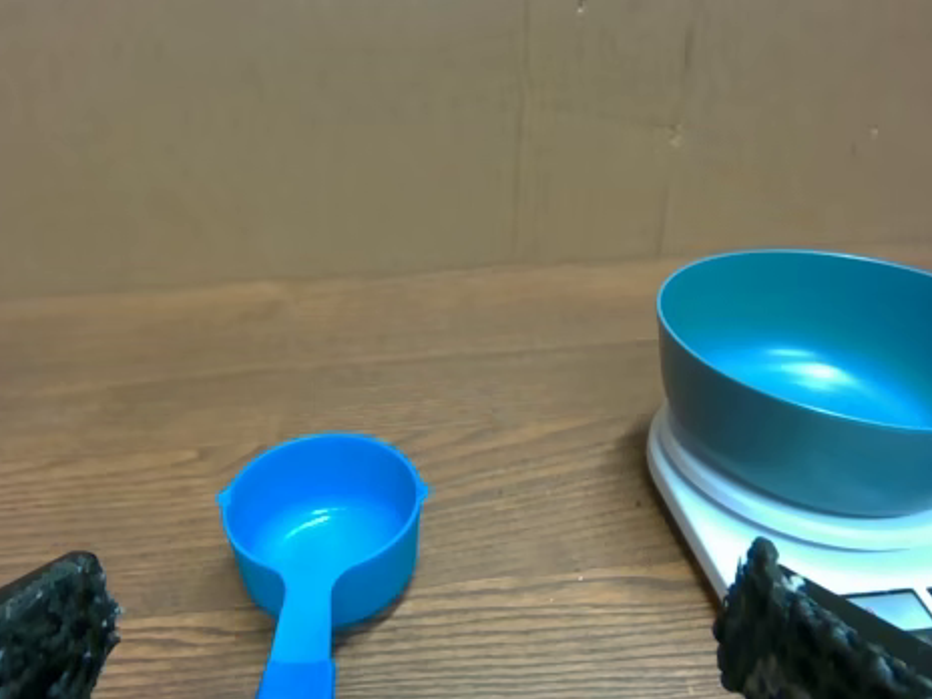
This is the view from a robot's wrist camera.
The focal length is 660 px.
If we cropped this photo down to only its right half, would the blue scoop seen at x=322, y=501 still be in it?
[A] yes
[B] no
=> B
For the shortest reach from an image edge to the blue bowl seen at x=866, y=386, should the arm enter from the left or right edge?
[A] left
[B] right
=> B
